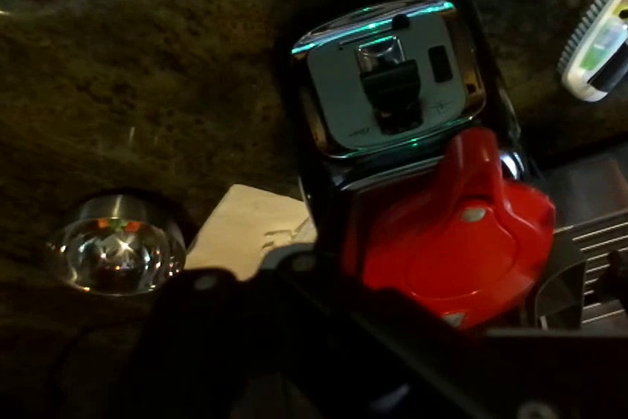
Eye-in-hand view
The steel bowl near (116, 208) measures 4.7 inches across.
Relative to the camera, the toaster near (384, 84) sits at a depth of 13.2 inches.
